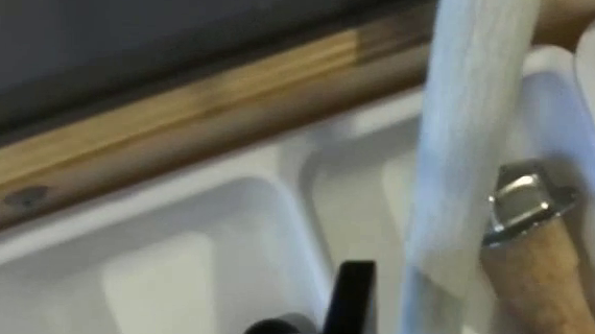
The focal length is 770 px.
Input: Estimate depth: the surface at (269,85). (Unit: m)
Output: 0.180 m
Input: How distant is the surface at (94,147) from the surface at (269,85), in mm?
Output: 40 mm
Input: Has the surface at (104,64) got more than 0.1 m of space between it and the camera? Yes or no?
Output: Yes
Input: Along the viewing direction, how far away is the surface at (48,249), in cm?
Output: 21.8 cm
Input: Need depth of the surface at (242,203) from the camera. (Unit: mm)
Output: 243 mm
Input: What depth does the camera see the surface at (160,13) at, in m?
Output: 0.153 m
